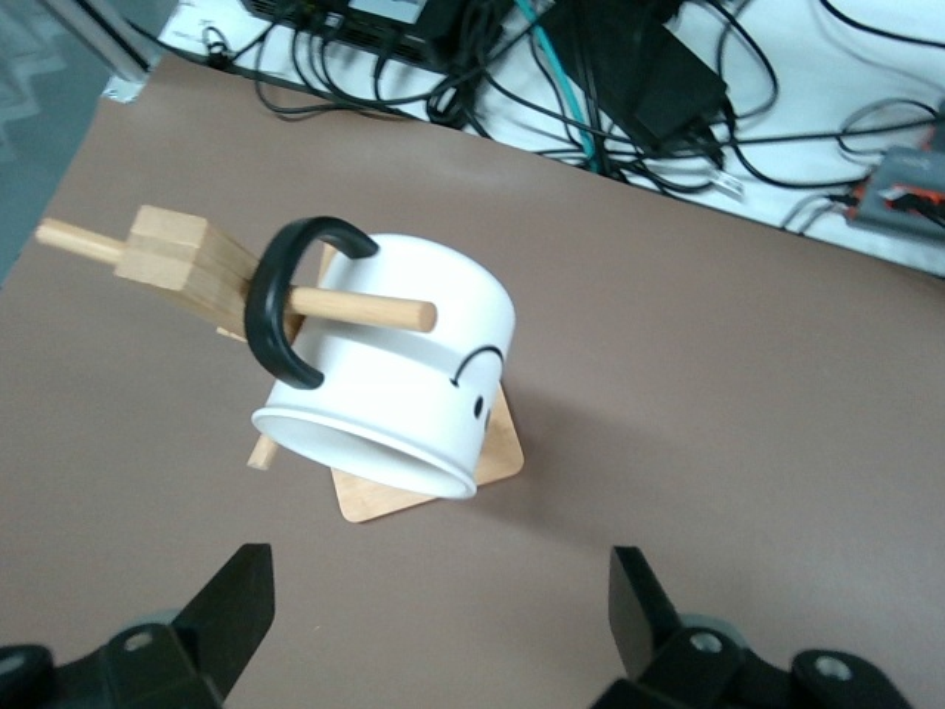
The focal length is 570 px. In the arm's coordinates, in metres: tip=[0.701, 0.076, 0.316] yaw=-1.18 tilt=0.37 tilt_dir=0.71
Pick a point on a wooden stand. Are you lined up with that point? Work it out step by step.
Wooden stand: at (174, 254)
Going straight down, the gripper lands at: (513, 535)
Offset right in the picture ≈ -0.080 m
Offset up in the picture ≈ 0.097 m
Picture right, in the arm's axes = (cos(yaw), sin(yaw)) = (cos(-1.18), sin(-1.18)) = (0.381, -0.925)
Picture up, in the arm's axes = (-sin(yaw), cos(yaw)) = (0.925, 0.381)
Move = offset right × picture right + offset up × picture up = -0.080 × (0.381, -0.925) + 0.097 × (0.925, 0.381) = (0.059, 0.111) m
Target = tip + move = (0.701, 0.076) + (0.059, 0.111) = (0.760, 0.187) m
Length of the move = √(0.059² + 0.111²) = 0.126 m
Lined up (within 0.02 m)? 0.126 ≥ 0.02, so no
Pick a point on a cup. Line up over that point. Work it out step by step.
Cup: at (386, 405)
Going straight down, the gripper lands at: (513, 535)
Offset right in the picture ≈ -0.022 m
Offset up in the picture ≈ 0.054 m
Picture right, in the arm's axes = (cos(yaw), sin(yaw)) = (cos(-1.18), sin(-1.18)) = (0.381, -0.925)
Picture up, in the arm's axes = (-sin(yaw), cos(yaw)) = (0.925, 0.381)
Move = offset right × picture right + offset up × picture up = -0.022 × (0.381, -0.925) + 0.054 × (0.925, 0.381) = (0.042, 0.041) m
Target = tip + move = (0.701, 0.076) + (0.042, 0.041) = (0.743, 0.117) m
Length of the move = √(0.042² + 0.041²) = 0.059 m
Already lined up (within 0.02 m)? 0.059 ≥ 0.02, so no
